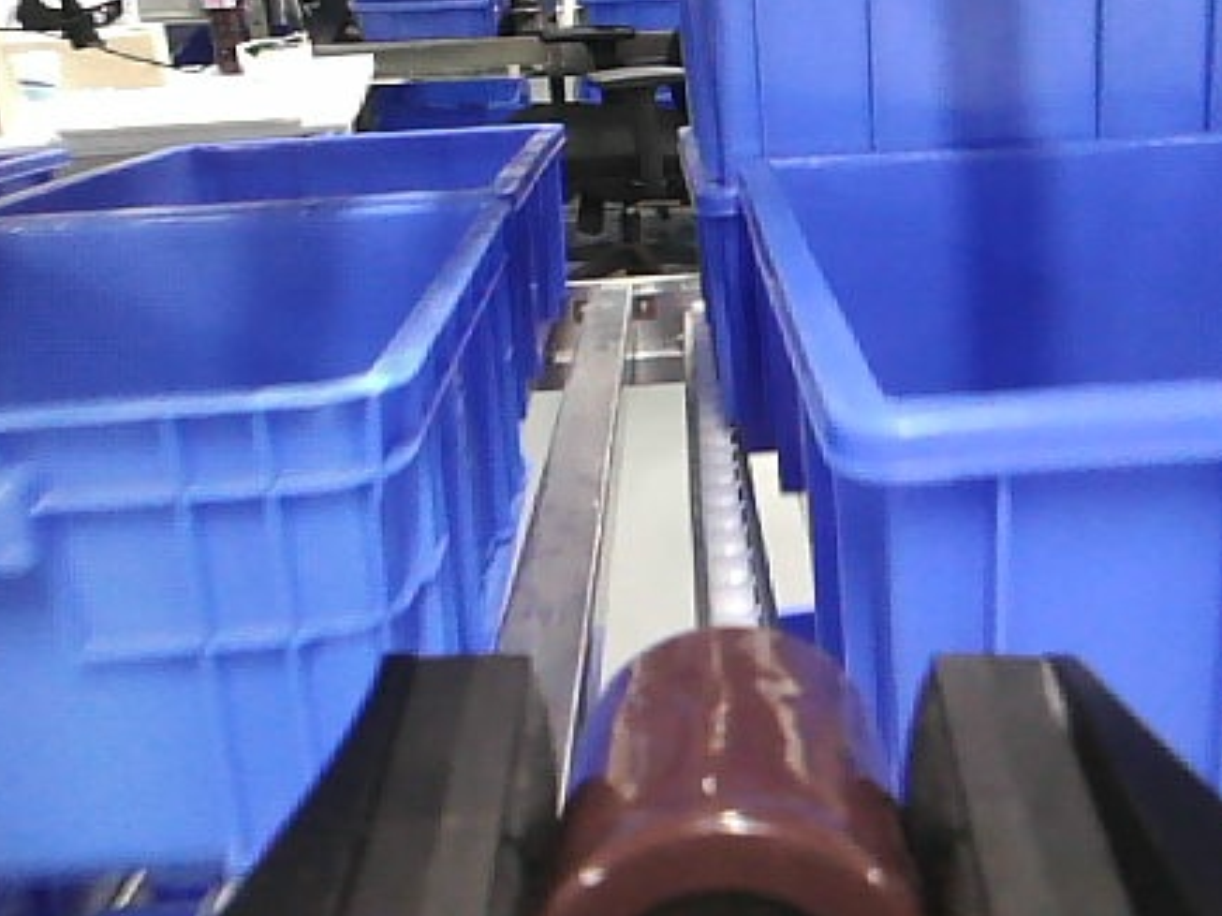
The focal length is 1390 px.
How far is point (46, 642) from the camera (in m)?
0.433
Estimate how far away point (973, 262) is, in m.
0.767
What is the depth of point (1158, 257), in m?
0.777
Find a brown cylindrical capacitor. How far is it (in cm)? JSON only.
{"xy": [731, 830], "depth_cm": 8.3}
